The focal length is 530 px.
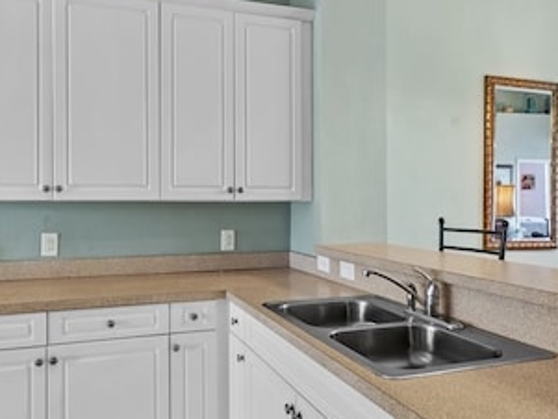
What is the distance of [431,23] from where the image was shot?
388cm

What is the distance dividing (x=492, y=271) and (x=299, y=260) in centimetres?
136

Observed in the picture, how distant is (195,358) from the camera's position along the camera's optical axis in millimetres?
2341

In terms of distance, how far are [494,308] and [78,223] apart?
6.54 feet

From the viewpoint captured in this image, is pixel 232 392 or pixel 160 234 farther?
pixel 160 234

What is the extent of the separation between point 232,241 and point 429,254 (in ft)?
3.89

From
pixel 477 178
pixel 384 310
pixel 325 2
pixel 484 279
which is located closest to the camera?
pixel 484 279

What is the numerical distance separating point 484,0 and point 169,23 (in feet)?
8.64

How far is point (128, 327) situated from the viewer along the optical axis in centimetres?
222

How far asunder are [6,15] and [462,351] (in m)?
2.26

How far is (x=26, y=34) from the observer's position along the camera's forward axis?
2.27 metres

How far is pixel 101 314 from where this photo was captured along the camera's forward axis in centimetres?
217

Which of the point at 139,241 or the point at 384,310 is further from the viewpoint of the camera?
the point at 139,241

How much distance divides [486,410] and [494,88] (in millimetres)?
3452

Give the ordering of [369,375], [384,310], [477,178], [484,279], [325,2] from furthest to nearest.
[477,178], [325,2], [384,310], [484,279], [369,375]

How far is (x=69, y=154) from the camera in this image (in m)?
2.37

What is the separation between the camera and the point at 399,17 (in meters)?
3.79

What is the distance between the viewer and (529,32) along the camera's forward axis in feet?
13.9

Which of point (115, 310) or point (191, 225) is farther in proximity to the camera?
point (191, 225)

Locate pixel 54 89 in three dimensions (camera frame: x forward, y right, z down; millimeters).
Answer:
(2324, -1044, -554)

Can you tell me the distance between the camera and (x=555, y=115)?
429 cm

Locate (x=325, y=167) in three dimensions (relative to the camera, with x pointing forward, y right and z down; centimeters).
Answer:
(281, 23, -22)

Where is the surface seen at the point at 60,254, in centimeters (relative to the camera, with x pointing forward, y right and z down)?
(264, -115, 24)
